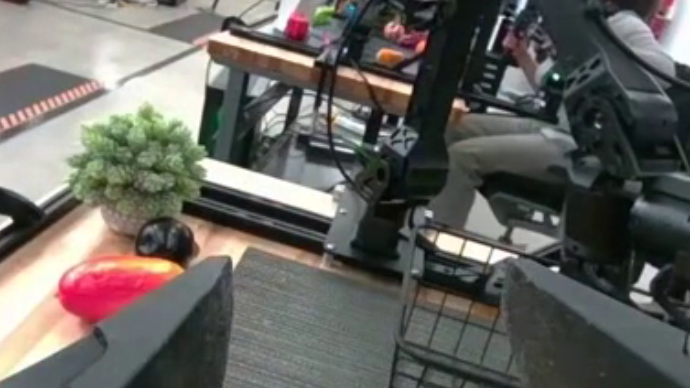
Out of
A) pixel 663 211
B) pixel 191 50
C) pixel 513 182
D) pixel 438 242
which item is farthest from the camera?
pixel 191 50

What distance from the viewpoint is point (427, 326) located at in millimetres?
668

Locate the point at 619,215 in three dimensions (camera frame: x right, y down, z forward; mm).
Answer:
(244, 19, 533)

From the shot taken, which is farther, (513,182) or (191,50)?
(191,50)

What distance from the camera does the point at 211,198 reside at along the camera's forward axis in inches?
31.41

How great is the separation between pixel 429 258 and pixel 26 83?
3.306 metres

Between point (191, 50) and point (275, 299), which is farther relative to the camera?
point (191, 50)

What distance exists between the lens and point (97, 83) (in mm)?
3591

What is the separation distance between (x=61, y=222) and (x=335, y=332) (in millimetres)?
340

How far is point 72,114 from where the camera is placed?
3.095 metres

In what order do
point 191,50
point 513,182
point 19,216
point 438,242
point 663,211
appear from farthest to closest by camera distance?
1. point 191,50
2. point 438,242
3. point 513,182
4. point 19,216
5. point 663,211

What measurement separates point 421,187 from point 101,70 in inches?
142.77

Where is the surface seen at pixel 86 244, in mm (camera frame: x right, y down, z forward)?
(-287, 56, 647)

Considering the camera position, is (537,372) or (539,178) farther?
(539,178)

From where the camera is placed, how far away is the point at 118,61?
4.040m

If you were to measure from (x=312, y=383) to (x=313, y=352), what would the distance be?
1.63 inches

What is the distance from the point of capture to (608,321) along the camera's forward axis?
3.16 inches

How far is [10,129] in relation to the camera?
2792 millimetres

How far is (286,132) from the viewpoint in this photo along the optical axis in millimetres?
2832

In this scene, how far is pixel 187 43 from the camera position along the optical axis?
188.86 inches

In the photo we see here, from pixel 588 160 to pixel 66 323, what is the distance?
1.648 ft

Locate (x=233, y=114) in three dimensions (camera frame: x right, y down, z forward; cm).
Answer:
(-37.8, -26.8, 198.4)

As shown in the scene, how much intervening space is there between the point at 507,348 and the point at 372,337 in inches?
6.35
